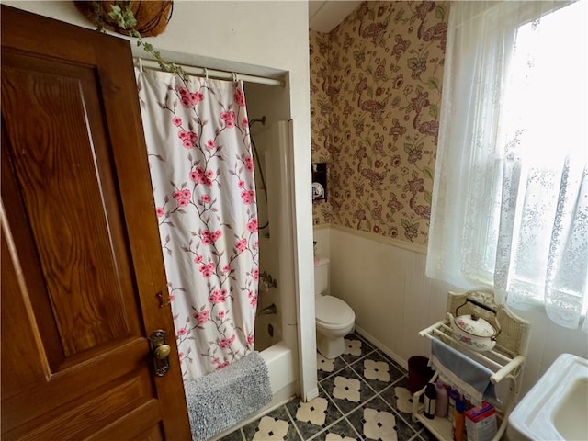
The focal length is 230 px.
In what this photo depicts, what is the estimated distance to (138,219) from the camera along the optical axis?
0.76 metres

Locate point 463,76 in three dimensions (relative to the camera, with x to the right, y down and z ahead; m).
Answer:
(0.88, -0.75, 1.20)

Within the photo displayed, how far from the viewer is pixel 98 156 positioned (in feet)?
2.25

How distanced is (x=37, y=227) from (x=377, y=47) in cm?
214

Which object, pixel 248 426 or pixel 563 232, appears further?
pixel 248 426

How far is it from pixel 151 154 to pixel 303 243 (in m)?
0.88

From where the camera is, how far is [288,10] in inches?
45.0

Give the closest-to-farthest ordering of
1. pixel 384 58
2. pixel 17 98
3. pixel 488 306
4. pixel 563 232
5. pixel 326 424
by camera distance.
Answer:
pixel 17 98 → pixel 563 232 → pixel 488 306 → pixel 326 424 → pixel 384 58

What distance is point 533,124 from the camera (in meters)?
0.99

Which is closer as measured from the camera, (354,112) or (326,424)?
(326,424)

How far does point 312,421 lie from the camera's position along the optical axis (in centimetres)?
144

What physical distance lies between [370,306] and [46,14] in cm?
244

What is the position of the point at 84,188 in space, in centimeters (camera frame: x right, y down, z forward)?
(-60, -9, 67)

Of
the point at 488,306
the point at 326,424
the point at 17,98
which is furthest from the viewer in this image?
the point at 326,424

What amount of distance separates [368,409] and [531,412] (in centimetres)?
101

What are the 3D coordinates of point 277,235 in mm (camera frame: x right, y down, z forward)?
(-110, 98, 1507)

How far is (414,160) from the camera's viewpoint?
156 cm

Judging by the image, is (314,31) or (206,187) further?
(314,31)

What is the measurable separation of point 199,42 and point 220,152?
0.44 m

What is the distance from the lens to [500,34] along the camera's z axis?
3.48 ft

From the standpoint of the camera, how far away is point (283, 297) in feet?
5.01

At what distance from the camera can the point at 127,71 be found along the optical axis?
72cm

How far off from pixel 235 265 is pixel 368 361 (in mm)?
1439
